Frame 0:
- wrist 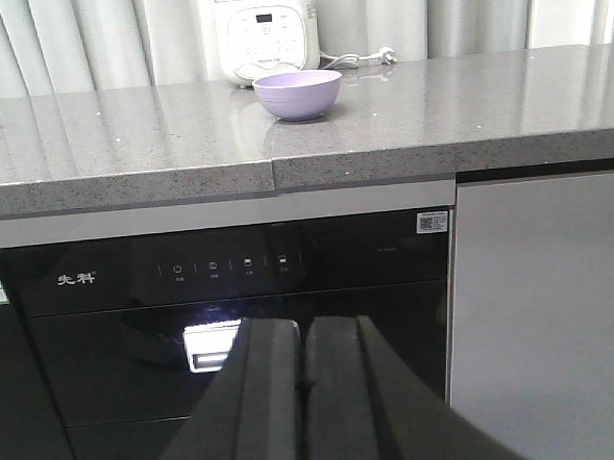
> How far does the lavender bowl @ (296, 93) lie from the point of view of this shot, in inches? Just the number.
28.3
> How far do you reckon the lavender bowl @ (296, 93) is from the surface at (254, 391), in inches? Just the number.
26.3
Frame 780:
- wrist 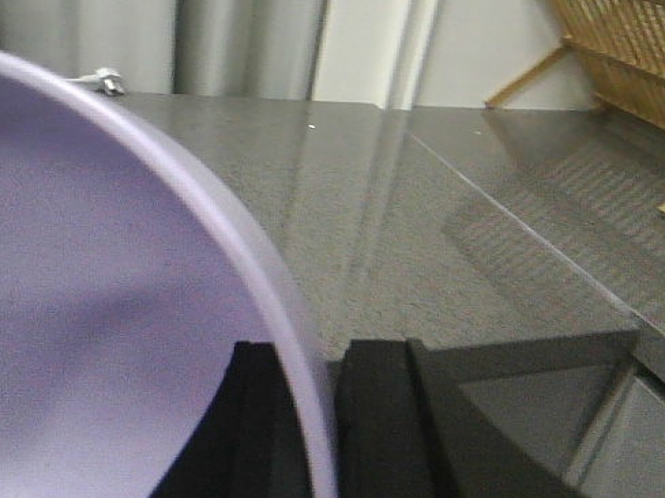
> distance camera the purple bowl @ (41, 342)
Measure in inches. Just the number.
6.4
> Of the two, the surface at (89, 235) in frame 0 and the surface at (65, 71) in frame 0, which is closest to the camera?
surface at (89, 235) in frame 0
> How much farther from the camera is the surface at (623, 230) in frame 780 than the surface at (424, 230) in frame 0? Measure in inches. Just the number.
6.2
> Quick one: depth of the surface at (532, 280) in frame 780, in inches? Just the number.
28.0
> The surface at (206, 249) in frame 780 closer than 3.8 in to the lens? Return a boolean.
False
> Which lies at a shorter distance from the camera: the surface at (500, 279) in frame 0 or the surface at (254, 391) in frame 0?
surface at (254, 391) in frame 0
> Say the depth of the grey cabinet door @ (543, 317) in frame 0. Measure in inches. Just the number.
29.0
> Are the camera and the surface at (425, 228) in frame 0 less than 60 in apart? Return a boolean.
True
